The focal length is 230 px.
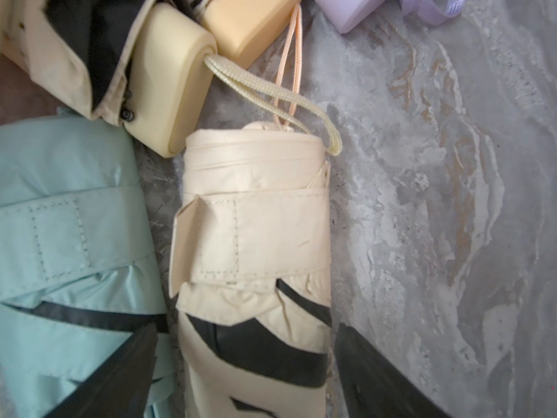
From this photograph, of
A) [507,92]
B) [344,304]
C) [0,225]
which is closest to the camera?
[0,225]

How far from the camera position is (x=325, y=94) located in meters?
0.137

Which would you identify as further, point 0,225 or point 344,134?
point 344,134

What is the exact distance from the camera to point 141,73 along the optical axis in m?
0.083

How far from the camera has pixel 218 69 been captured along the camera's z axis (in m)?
0.089

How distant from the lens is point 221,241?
0.280ft

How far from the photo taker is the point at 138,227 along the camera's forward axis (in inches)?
3.97

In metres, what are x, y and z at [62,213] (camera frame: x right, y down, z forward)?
(-0.085, 0.002, 0.082)

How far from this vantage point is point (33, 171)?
81mm

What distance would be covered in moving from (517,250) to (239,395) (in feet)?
0.553

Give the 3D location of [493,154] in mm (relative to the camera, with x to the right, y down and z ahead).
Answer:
(123, -30, 153)

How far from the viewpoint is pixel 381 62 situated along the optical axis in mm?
144

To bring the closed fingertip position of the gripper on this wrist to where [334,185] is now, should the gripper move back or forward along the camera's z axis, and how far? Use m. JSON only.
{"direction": "forward", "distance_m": 0.041}

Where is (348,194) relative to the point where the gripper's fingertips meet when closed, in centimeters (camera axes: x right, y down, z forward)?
(5.0, -5.7, 4.2)

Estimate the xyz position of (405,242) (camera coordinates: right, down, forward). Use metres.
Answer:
(0.070, 0.017, 0.141)

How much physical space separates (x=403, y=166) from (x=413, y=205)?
0.021 meters

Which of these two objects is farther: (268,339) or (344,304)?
(344,304)

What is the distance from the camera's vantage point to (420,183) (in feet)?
0.474

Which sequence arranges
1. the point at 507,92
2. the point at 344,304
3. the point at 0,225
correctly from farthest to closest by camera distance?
the point at 507,92 → the point at 344,304 → the point at 0,225

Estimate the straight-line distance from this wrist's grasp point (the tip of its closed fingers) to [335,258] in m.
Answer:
0.063

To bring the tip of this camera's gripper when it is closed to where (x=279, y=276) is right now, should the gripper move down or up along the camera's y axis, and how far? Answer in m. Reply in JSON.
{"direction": "up", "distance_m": 0.026}

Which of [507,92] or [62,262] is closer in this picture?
[62,262]

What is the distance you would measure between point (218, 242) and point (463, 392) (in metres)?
0.158

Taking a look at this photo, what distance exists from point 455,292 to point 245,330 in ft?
0.410

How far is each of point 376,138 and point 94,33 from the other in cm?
13.8

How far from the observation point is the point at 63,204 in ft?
0.270

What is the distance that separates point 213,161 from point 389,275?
11.2 cm
